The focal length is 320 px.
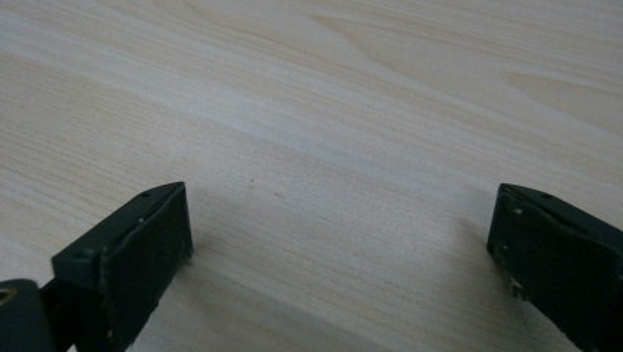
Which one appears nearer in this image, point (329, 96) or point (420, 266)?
point (420, 266)

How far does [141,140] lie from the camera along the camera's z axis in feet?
0.39

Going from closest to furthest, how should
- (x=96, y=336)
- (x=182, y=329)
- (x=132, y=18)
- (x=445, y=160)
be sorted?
1. (x=96, y=336)
2. (x=182, y=329)
3. (x=445, y=160)
4. (x=132, y=18)

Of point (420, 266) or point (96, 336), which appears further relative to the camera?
point (420, 266)

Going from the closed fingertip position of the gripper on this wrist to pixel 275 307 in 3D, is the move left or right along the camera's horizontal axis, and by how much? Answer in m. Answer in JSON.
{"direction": "left", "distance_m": 0.019}

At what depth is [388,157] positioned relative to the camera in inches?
4.57

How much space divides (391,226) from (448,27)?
0.10 m

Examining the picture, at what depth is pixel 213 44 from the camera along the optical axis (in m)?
0.14

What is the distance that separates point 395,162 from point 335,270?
1.76 inches

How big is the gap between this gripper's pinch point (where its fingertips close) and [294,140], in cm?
2.6

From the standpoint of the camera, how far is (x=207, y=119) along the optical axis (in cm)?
12.3

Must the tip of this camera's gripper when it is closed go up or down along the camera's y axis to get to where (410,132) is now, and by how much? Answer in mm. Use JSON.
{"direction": "up", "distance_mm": 23}

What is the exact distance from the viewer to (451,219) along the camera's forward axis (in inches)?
4.16

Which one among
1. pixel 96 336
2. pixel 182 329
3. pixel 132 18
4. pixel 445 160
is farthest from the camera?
pixel 132 18

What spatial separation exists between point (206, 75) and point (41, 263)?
0.286ft

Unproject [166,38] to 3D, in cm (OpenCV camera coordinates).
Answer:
(-6.5, -6.2, 14.3)

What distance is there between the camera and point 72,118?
12.3 centimetres

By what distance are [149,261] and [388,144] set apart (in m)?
0.09

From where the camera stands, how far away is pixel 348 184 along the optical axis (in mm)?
111

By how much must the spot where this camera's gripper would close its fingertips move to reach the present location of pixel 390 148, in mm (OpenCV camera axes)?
(20, -16, 5)

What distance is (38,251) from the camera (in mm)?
100

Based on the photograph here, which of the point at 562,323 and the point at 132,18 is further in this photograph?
the point at 132,18

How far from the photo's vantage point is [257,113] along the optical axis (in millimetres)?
124

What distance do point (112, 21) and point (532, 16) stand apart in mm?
198

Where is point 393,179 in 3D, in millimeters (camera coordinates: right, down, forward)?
(29, 1, 112)

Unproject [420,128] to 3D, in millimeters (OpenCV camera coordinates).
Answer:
(42, -18, 122)

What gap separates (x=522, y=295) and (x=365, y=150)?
66 millimetres
